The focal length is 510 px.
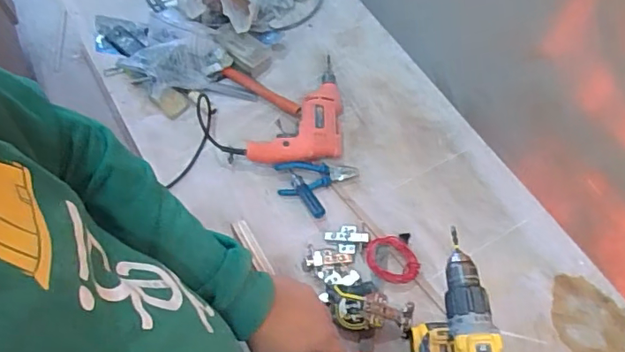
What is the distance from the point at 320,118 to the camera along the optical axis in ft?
3.251

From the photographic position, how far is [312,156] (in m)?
0.974

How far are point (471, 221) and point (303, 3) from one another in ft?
2.096

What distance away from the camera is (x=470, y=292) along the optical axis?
65.3 cm

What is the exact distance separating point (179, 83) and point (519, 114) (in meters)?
0.715

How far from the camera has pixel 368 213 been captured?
0.970 metres

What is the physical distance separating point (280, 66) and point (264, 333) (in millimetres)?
723

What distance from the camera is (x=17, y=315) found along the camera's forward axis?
0.714 feet

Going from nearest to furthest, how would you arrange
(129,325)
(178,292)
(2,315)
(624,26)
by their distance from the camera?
(2,315) → (129,325) → (178,292) → (624,26)

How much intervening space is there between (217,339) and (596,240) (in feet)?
2.960

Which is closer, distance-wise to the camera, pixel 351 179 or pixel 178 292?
pixel 178 292

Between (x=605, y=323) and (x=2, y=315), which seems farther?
(x=605, y=323)

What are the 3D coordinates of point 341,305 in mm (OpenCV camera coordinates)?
(46, 208, 829)

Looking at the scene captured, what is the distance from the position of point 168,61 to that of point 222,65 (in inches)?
4.31

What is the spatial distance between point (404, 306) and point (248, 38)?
62.4cm

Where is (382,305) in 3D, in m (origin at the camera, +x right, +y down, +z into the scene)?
(0.110, 0.203, 0.807)

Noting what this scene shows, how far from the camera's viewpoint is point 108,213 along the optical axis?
427 mm

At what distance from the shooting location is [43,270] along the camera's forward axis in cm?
23.8

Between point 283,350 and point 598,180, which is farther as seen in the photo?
point 598,180

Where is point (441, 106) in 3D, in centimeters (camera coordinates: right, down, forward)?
(26.6, -14.3, 105.9)

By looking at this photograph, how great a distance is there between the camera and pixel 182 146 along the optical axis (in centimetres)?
103.3

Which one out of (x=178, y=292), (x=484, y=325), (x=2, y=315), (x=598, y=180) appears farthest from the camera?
(x=598, y=180)

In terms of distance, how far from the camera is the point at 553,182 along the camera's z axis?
3.469 ft
